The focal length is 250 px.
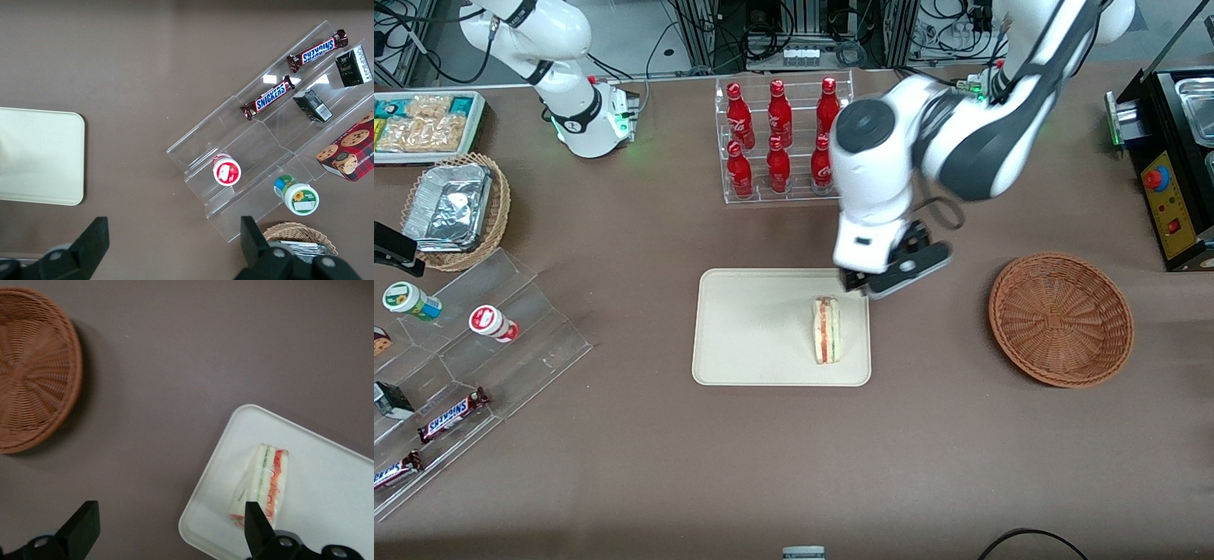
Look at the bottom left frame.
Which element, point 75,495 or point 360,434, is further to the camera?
point 75,495

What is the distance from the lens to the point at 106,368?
1.541ft

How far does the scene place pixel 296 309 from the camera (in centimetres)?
42.8

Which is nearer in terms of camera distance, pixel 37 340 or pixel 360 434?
pixel 360 434

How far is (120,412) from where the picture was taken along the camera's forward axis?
1.515 ft

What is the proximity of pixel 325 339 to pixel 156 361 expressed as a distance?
0.968 ft

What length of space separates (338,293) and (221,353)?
0.221m

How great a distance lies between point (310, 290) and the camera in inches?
16.80

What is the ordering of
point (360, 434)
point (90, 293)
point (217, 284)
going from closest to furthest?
point (360, 434)
point (217, 284)
point (90, 293)

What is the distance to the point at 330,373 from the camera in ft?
1.360

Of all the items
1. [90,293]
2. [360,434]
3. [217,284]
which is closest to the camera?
[360,434]

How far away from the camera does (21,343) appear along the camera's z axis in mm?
481

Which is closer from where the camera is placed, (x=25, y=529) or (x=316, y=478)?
(x=316, y=478)

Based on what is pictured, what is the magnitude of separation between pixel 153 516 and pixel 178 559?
0.283 ft

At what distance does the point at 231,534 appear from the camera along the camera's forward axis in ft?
1.376

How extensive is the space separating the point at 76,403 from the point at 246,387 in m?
0.317

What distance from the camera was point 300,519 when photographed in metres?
0.407

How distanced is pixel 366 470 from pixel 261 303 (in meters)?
0.334

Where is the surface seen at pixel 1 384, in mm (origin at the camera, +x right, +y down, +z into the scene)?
(-355, -68, 483)

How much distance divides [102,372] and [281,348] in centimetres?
32.7

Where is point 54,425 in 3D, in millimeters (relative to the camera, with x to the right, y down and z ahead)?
(-219, 9, 415)

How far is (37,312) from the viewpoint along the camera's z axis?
0.464 meters

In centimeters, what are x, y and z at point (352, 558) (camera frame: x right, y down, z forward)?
(6.1, 5.1, 8.9)
